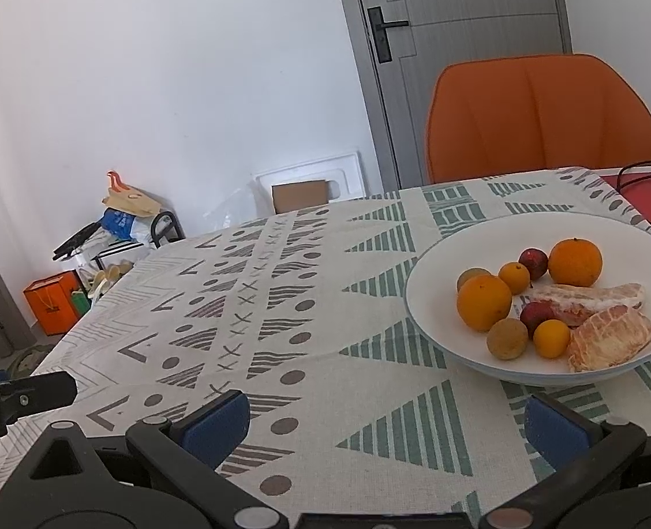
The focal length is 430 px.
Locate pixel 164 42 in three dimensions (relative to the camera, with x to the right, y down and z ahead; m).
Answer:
(-0.749, -0.989, 1.650)

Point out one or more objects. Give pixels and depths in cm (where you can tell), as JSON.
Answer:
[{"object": "desk", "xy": [315, 315], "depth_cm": 37.1}, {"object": "wide white round plate", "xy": [552, 240]}]

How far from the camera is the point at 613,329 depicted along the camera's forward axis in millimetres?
215

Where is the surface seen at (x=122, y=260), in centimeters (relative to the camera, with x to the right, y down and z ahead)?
(-102.7, -3.3, 200.2)

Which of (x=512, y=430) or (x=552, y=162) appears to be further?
(x=552, y=162)

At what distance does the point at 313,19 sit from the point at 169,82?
2.271 feet

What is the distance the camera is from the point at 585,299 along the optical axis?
0.245m

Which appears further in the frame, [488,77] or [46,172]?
[46,172]

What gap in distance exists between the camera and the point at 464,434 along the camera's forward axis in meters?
0.217

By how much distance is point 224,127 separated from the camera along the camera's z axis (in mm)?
1805

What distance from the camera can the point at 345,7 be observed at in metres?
1.492

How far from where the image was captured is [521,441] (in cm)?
20.0

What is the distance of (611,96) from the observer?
2.169 feet

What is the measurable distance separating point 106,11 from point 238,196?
3.849 feet

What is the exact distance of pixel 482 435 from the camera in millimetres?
213

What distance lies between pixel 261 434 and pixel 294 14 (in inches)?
67.23

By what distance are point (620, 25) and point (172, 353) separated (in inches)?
57.73

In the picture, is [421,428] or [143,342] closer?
[421,428]
